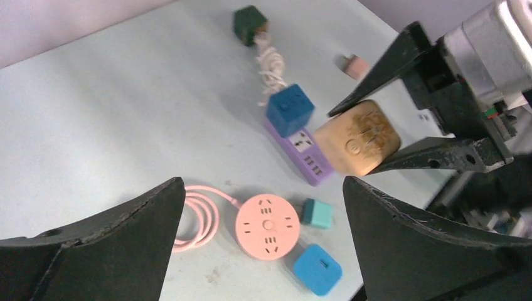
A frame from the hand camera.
Operator: A helper must lay a rope straight from the camera to one object. Which requires the shortest rope, the blue cube socket at pixel x=316, y=269 or the beige cube socket at pixel x=357, y=138?
Robot: the beige cube socket
Operator: Someone ordered these by distance from the lens, farthest first: the blue cube socket at pixel x=316, y=269, then the beige cube socket at pixel x=357, y=138. Is that correct or wrong?
Robot: correct
Operator: Swiping the blue cube socket at pixel x=316, y=269 away from the gripper: right or left, from the camera's view?
Robot: right
